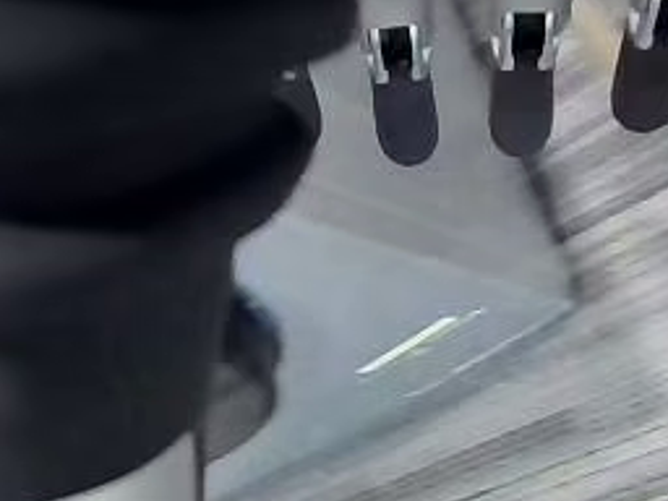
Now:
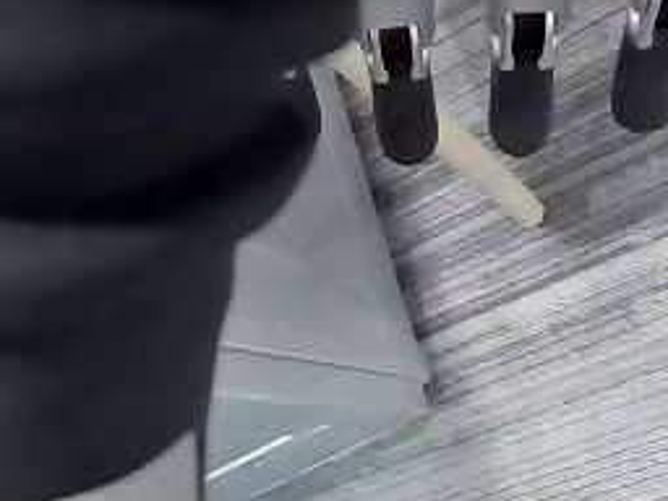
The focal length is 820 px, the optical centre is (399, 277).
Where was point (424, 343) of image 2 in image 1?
[562, 246]
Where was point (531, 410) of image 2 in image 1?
out of view
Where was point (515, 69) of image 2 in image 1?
on the gripper
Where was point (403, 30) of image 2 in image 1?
on the gripper
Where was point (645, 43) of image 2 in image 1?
on the gripper
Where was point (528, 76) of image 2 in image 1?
on the gripper
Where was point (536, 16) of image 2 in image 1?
on the gripper
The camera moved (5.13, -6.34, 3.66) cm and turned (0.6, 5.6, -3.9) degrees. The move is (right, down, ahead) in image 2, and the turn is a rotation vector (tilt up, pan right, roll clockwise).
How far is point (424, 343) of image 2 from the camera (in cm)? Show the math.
Match in image 1: (562, 246)
Lens distortion: small
Corrected for the turn = (562, 246) rotated by (-0.6, -5.6, 3.9) degrees = (481, 263)
Shift in y = 263 - 343 = -80 px
Pixels from centre = 263 - 277 = -14 px
Depth = (focal length * move down - pixels from centre * move ahead) / shift = (820 * (-6.34) - (-14) * 3.66) / (-80) = (-5198.8 - (-51.24)) / (-80) = -5147.56 / (-80) = 64.3 cm
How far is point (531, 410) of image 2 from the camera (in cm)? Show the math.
Match in image 1: out of view, so can't triangulate
Estimated depth: about 59.9 cm
